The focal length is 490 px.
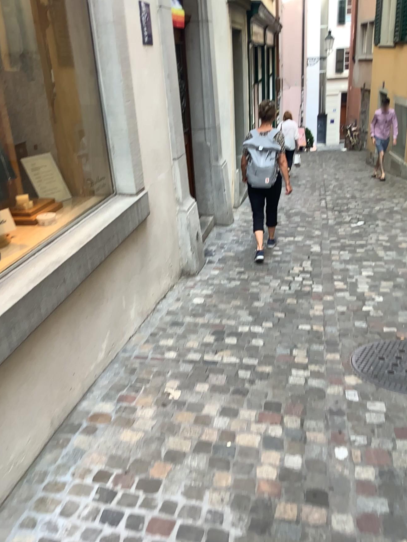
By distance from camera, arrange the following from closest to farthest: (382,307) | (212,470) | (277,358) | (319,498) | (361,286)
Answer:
(319,498) < (212,470) < (277,358) < (382,307) < (361,286)

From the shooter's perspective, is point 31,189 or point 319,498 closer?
point 319,498

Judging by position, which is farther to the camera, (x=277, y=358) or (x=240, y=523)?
(x=277, y=358)

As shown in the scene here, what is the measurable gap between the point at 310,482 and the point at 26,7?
2884 mm

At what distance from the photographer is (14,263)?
2186 millimetres

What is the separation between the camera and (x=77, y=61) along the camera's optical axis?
126 inches

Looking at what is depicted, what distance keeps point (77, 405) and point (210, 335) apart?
3.49ft

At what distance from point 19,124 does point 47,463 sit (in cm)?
230

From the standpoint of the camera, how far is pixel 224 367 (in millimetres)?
2875

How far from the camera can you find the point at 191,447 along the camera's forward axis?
2209 millimetres

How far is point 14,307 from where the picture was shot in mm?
1956

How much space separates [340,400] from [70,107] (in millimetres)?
2518

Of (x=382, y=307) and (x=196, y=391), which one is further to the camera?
(x=382, y=307)

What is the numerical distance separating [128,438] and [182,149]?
3.20 metres

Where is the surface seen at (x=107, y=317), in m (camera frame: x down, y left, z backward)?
(0.28, 0.58, -3.01)

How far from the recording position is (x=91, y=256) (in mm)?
2651

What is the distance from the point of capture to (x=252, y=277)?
4335mm

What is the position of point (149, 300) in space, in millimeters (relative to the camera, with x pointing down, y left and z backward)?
(228, 411, -3774)

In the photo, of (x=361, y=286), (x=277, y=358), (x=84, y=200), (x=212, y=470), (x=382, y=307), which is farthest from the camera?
(x=361, y=286)

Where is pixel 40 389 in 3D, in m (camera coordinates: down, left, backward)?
(0.54, 0.74, -2.24)

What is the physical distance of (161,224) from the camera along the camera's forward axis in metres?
4.04

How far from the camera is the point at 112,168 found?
3382 millimetres

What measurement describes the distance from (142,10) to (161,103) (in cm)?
70
